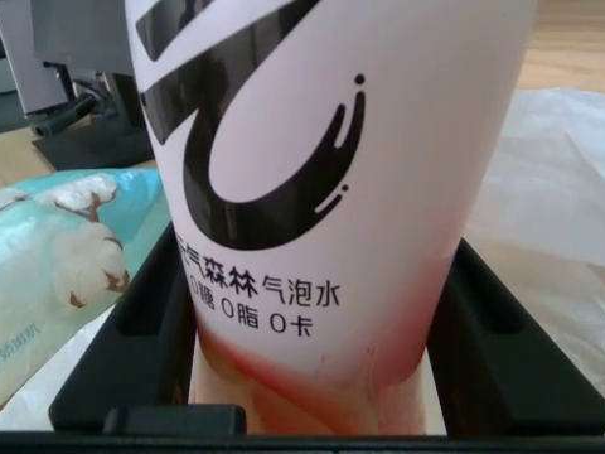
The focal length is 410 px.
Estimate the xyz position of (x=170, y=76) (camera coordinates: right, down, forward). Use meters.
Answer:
(-0.020, -0.023, 0.061)

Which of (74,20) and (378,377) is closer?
(378,377)

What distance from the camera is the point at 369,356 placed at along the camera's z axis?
8.2cm

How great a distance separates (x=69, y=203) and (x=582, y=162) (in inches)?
8.07

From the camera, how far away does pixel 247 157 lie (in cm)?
6.1

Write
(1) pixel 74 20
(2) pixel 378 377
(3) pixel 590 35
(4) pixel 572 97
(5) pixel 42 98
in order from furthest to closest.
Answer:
(5) pixel 42 98, (1) pixel 74 20, (3) pixel 590 35, (4) pixel 572 97, (2) pixel 378 377

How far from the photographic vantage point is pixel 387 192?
0.210 feet

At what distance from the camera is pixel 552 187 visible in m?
0.155

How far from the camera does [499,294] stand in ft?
0.297

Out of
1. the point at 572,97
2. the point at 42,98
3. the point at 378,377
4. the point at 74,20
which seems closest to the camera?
the point at 378,377

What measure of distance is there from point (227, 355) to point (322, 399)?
0.85 inches

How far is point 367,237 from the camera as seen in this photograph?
0.221 feet

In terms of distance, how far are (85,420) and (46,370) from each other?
12.4 centimetres

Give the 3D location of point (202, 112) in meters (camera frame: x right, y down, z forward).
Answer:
(-0.015, -0.017, 0.061)

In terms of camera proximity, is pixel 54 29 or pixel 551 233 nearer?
pixel 551 233

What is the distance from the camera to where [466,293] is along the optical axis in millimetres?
92

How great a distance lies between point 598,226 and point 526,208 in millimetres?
25

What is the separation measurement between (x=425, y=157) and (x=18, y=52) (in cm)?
114.8

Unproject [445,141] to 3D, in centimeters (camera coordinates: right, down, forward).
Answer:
(2.1, -1.3, 6.3)

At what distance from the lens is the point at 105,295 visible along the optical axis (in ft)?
0.625

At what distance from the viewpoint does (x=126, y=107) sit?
0.516 m

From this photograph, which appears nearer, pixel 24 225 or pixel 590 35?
pixel 24 225
